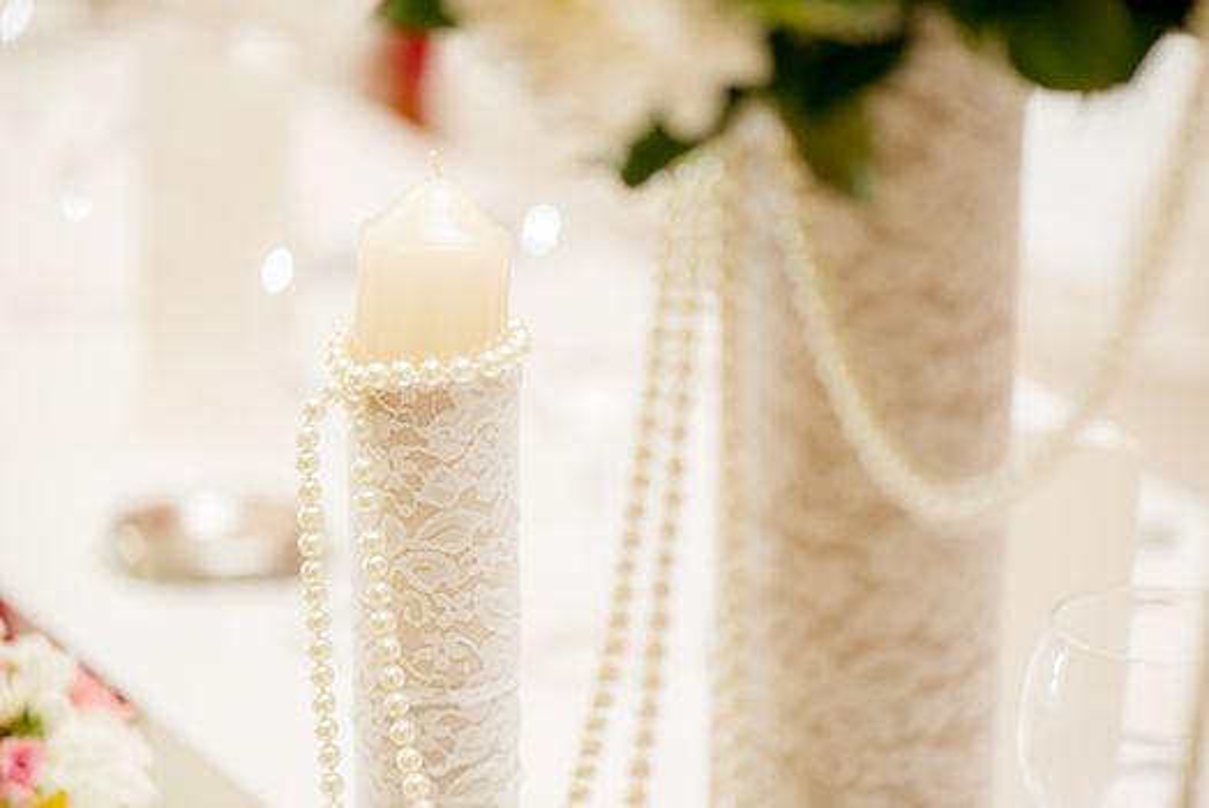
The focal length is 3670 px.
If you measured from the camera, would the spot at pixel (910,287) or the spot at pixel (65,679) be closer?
the spot at pixel (910,287)
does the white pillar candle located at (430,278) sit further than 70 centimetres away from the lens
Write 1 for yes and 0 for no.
1
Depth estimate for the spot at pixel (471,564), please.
~159 centimetres
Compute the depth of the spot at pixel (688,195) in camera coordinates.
~152 centimetres
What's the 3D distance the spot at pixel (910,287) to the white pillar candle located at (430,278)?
~26 centimetres
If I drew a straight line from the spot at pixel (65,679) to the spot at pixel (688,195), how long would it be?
~41 centimetres
